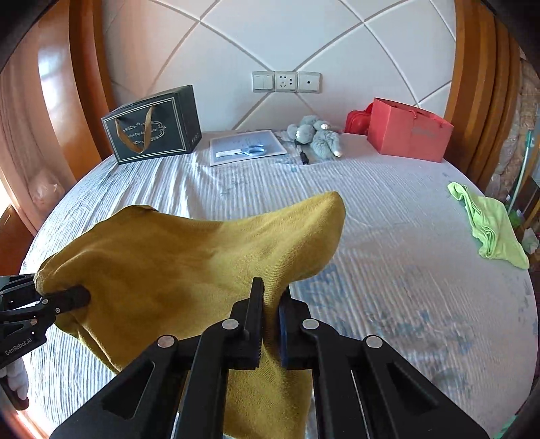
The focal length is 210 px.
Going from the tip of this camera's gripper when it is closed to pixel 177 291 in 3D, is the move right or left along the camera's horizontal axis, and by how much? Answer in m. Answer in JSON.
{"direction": "left", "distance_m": 0.083}

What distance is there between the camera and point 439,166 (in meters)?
0.485

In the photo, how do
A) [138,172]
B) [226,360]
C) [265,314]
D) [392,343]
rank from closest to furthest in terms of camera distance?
[226,360]
[265,314]
[392,343]
[138,172]

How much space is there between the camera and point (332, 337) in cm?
6.7

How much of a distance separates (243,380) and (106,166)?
77.2 cm

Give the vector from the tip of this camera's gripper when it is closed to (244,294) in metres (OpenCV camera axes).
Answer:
(-0.019, 0.013, 0.022)

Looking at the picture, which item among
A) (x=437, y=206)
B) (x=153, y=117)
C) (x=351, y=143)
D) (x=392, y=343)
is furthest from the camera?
(x=351, y=143)

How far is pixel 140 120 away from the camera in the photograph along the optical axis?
423 mm

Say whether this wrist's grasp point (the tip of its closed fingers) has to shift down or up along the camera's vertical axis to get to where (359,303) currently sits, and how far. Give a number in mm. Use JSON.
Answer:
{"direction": "down", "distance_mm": 60}

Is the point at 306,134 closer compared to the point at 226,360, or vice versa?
the point at 226,360

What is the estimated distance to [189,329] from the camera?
0.143m

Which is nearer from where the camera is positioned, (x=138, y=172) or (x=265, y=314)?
(x=265, y=314)

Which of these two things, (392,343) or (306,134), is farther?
(306,134)

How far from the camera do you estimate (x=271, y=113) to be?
29.24 inches

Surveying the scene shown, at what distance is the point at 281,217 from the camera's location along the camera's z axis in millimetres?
177

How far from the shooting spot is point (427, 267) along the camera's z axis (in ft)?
0.860

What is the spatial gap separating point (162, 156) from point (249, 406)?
0.607 metres

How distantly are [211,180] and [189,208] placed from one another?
3.61 inches

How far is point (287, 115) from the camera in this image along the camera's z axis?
2.442 feet

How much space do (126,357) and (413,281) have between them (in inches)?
14.23

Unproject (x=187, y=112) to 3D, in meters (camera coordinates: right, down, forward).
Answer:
(-0.216, -0.311, 0.464)

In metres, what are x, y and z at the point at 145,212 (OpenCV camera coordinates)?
(-0.155, -0.021, 0.229)

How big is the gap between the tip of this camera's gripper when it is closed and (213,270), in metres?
0.069

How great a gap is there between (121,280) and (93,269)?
30 mm

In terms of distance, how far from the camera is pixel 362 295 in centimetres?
24.5

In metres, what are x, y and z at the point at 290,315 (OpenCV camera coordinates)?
(0.010, 0.038, 0.084)

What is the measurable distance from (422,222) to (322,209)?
1.048 ft
